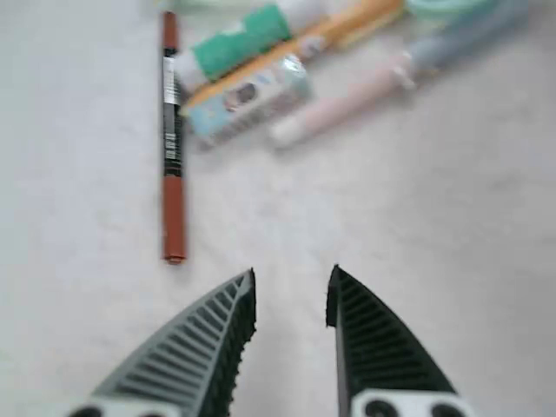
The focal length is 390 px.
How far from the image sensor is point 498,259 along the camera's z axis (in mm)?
155

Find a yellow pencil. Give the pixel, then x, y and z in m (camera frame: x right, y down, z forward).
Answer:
(347, 21), at (0.033, -0.091, 0.191)

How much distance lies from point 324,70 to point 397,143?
0.054 m

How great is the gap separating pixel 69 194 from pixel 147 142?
0.177ft

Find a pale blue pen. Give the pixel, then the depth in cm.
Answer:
[468, 40], 17.7 cm

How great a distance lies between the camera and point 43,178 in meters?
0.232

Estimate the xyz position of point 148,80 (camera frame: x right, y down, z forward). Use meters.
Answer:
(-0.076, -0.075, 0.228)

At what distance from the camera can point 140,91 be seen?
22.8 cm

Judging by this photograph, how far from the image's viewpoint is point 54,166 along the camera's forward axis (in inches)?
9.11

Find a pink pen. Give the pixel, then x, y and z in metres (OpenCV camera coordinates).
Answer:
(344, 105), at (0.030, -0.048, 0.183)

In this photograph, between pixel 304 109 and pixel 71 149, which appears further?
pixel 71 149

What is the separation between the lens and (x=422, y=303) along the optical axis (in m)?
0.158

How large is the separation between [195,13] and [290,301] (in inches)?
6.83

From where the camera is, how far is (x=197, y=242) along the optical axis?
193 millimetres

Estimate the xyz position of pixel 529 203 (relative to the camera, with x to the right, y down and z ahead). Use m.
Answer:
(0.099, -0.002, 0.157)

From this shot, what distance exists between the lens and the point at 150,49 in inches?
9.18

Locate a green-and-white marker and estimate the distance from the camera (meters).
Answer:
(240, 43), 0.194 meters

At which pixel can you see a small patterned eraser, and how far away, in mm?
(253, 95), 187 mm

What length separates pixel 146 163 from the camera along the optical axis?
0.213 meters

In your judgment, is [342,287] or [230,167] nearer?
[342,287]

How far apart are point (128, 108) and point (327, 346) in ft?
0.557

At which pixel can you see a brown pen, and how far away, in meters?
(172,148), 0.200 meters

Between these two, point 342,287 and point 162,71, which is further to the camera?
point 162,71
